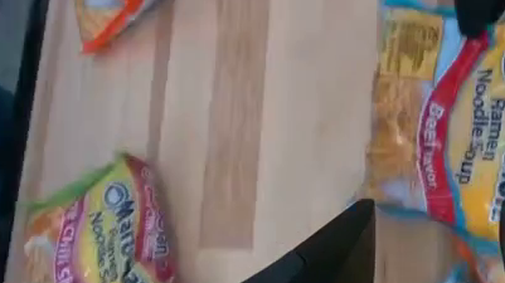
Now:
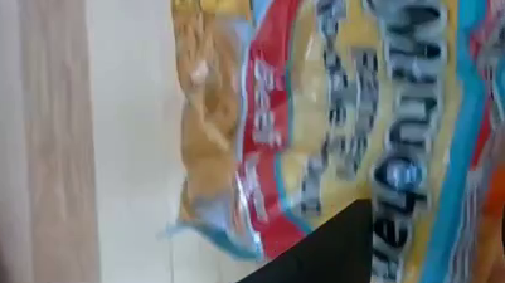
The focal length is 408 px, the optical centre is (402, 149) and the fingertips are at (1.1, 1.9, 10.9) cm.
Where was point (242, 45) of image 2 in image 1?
[424, 95]
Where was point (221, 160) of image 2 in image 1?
[399, 156]
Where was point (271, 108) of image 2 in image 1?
[435, 128]
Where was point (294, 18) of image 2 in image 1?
[461, 83]
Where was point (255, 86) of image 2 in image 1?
[428, 116]
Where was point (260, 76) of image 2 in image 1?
[432, 111]
